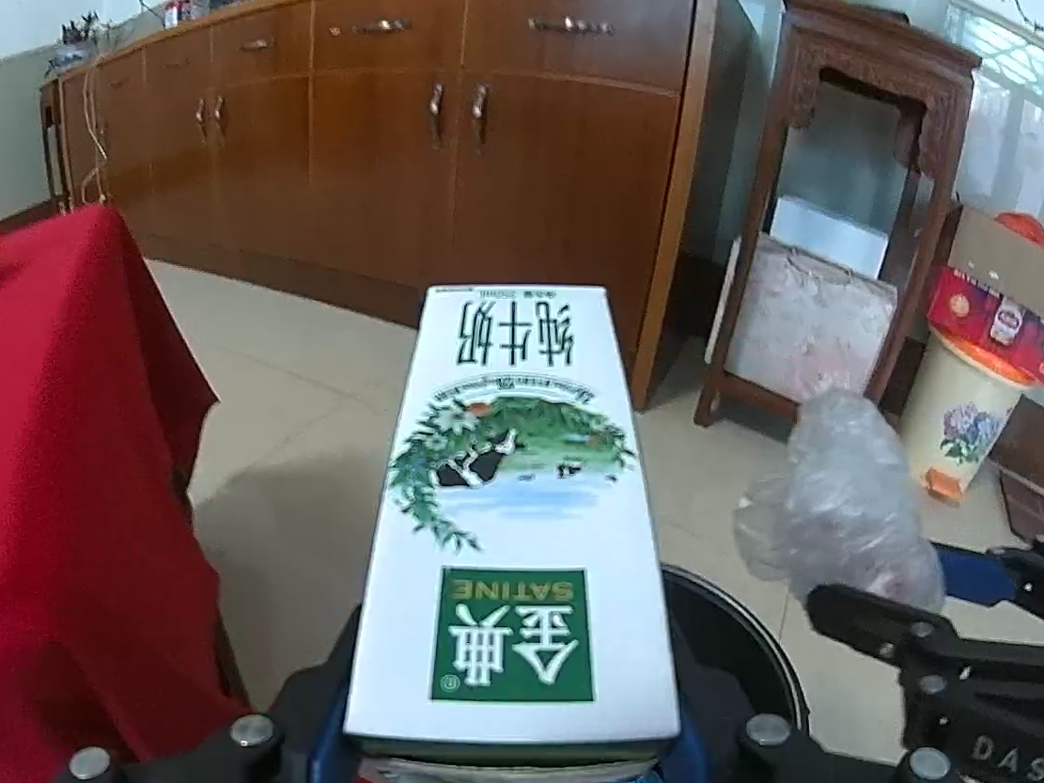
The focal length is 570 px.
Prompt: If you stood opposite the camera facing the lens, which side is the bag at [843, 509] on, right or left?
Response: left

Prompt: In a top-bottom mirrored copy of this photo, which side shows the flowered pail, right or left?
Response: right

